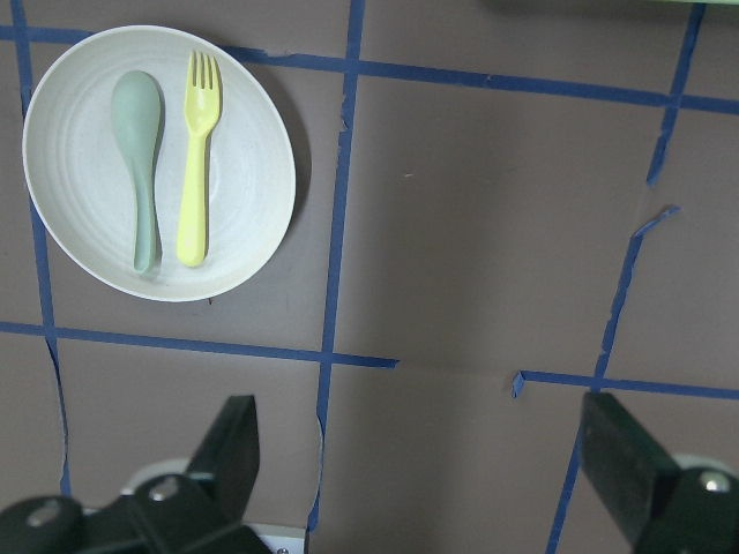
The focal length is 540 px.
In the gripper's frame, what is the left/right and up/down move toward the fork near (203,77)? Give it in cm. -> Aligning the claw with the fork near (203,77) in the gripper frame takes 14.3 centimetres to the left and 13.0 centimetres up.
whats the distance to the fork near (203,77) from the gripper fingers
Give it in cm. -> My estimate: 32.2 centimetres.
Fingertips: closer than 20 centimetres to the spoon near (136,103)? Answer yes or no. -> no
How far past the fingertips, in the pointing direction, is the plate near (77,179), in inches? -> About 10.9 inches along the axis.
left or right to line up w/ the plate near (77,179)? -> My answer: left.
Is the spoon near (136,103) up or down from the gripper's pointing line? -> In the gripper frame, the vertical direction toward the spoon near (136,103) is up.
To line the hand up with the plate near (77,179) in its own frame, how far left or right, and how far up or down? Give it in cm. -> Shift 25.4 centimetres to the left and 5.7 centimetres up.
